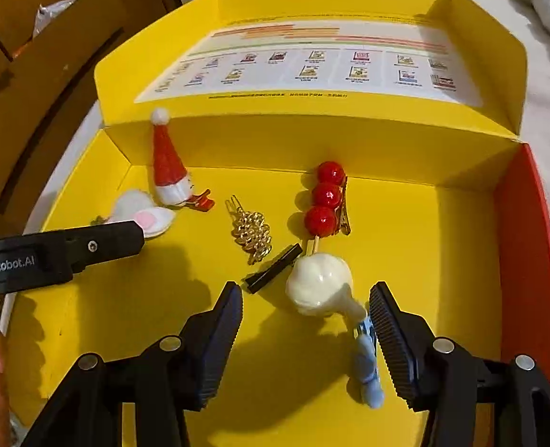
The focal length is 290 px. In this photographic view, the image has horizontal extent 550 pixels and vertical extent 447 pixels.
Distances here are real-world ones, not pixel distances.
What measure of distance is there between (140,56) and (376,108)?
9.09 inches

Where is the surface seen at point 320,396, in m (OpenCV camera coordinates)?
(0.021, 0.090, 0.132)

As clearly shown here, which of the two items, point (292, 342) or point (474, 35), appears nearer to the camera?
point (292, 342)

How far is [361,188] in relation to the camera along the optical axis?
0.619 ft

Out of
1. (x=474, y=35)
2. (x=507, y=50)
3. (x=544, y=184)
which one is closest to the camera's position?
(x=507, y=50)

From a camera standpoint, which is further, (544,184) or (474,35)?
(474,35)

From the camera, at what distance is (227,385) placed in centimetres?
14.5

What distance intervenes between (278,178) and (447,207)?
0.118 m

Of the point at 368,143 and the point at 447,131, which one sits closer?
the point at 447,131

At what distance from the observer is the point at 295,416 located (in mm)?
130

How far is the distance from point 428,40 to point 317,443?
32.5 centimetres

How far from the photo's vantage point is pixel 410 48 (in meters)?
0.201

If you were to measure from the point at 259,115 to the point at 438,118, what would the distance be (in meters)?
0.108

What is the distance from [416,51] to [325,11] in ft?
0.549

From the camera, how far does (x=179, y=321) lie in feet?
0.564

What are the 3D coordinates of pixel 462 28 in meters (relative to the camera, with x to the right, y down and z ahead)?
(0.186, -0.200, 0.205)

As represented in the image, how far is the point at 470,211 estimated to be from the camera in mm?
161

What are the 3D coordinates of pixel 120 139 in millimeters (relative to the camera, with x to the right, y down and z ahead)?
(-141, -74, 233)

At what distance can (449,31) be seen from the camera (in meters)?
0.225

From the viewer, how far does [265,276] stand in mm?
167

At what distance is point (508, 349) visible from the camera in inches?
4.26

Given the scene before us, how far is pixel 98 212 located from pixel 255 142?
16.0 cm

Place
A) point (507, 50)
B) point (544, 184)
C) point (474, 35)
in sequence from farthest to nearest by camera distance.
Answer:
1. point (474, 35)
2. point (544, 184)
3. point (507, 50)
